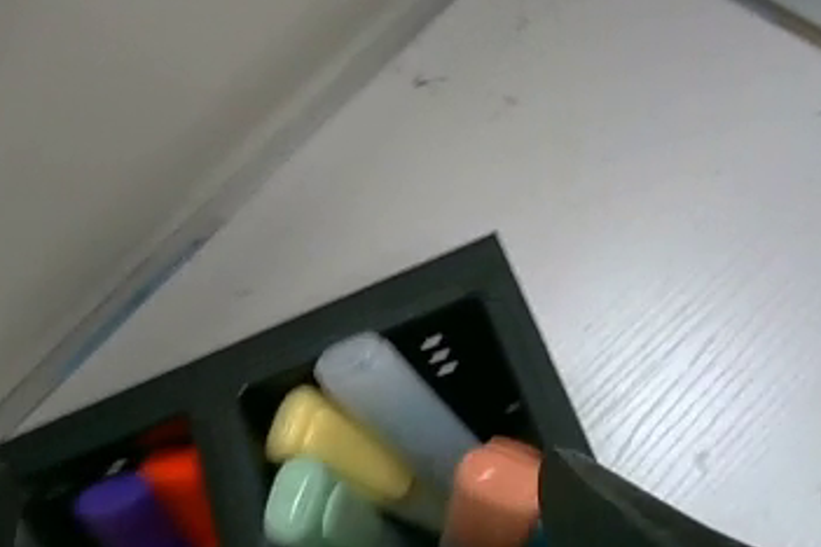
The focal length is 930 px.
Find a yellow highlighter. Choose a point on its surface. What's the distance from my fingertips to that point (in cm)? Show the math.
Where the fingertips would meet: at (276, 477), depth ≈ 14.9 cm
Yellow highlighter: at (312, 426), depth ≈ 25.9 cm
Ahead = object depth - fingertip depth = 25.9 - 14.9 = 11.0 cm
Right of the fingertips ≈ 0.6 cm
Down from the fingertips ≈ 0.0 cm
Straight-line distance = sqrt(ahead^2 + right^2 + down^2) = sqrt(11.0^2 + 0.6^2 + 0.0^2) = 11.0 cm
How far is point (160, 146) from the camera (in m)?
0.427
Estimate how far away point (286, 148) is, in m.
0.453
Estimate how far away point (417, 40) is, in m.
0.448
